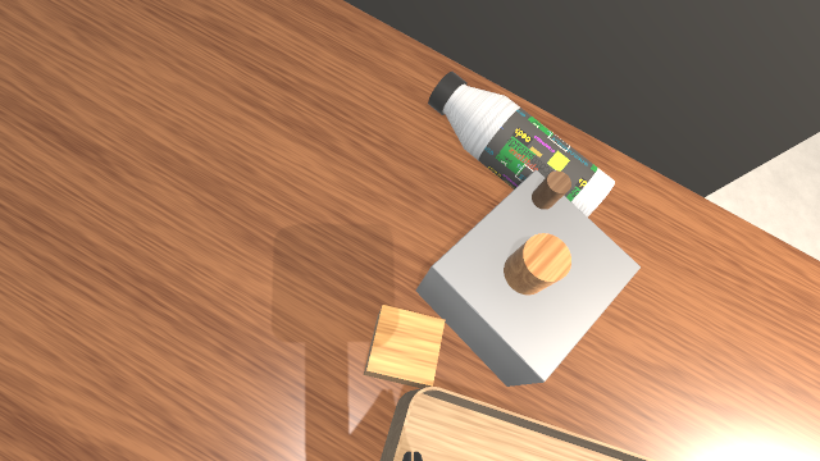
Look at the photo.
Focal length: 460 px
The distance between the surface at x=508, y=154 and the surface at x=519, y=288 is 0.107 m.
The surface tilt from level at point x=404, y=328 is 0°.
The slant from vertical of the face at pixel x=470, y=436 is 90°.
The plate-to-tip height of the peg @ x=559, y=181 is 0.023 m.
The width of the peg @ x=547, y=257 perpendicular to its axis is 0.026 m.
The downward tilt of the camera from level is 68°.
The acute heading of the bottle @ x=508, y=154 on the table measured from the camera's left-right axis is 40°.
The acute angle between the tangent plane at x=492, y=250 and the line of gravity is 90°.
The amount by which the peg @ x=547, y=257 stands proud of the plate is 0.031 m.
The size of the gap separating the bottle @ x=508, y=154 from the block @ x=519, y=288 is 0.006 m.
